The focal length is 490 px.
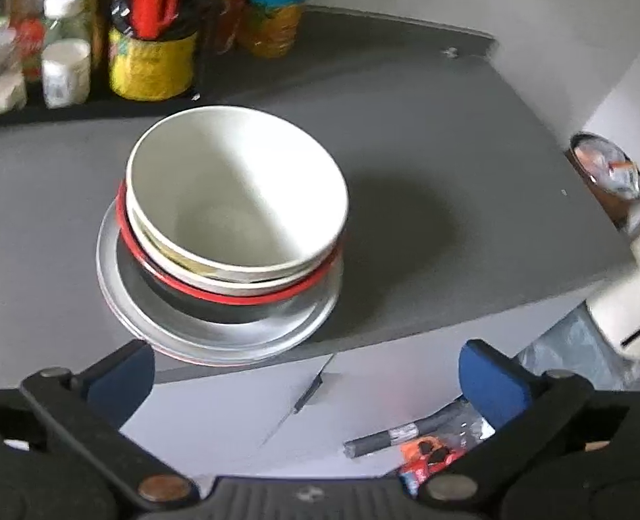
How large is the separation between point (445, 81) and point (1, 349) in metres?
0.73

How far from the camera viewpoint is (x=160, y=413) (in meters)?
0.48

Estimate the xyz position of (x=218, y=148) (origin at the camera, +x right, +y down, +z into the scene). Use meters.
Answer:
(-0.081, -0.089, 0.382)

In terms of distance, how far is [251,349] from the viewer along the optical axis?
354 mm

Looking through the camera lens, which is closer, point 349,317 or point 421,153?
point 349,317

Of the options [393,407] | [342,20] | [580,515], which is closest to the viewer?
[580,515]

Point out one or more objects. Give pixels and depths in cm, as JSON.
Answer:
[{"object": "bottles", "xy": [64, 6], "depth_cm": 39.2}, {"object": "stacked bowls", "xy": [238, 197], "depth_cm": 40.1}]

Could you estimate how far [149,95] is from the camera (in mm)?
493

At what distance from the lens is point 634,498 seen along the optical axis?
2.07 inches

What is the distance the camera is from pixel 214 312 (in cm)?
33.7

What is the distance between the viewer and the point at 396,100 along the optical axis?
0.68 metres

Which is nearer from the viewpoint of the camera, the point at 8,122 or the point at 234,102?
the point at 8,122

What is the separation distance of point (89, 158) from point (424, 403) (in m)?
0.78

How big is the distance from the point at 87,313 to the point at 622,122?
4.364 feet

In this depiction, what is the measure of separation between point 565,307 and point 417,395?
1.016 feet

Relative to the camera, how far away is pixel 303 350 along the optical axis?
1.411 feet

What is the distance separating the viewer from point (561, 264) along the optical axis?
58.5 cm

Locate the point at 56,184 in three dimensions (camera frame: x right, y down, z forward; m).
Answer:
(-0.259, -0.071, 0.434)
